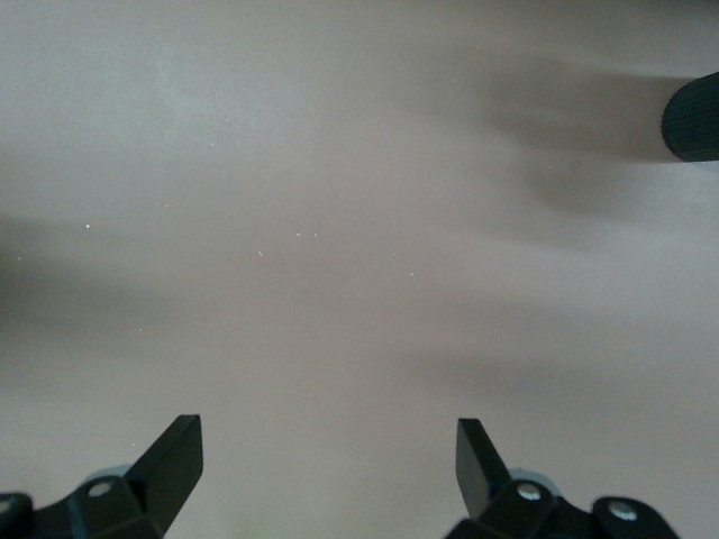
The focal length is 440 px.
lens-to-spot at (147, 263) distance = 55.1 centimeters.
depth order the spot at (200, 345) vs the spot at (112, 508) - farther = The spot at (200, 345).
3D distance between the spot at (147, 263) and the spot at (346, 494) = 41.9 centimeters.
